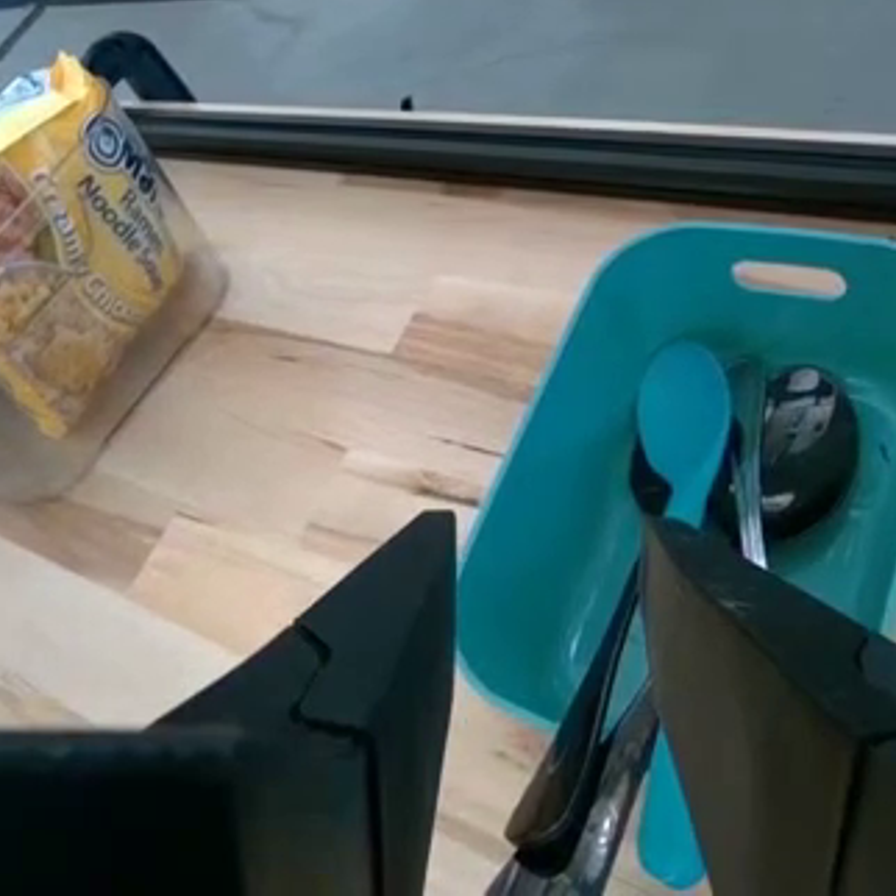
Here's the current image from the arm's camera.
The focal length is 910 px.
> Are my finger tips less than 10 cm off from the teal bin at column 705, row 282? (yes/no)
no
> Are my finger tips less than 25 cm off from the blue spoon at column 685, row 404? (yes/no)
yes
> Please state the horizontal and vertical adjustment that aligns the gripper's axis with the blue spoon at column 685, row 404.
right by 5.8 cm and down by 4.6 cm
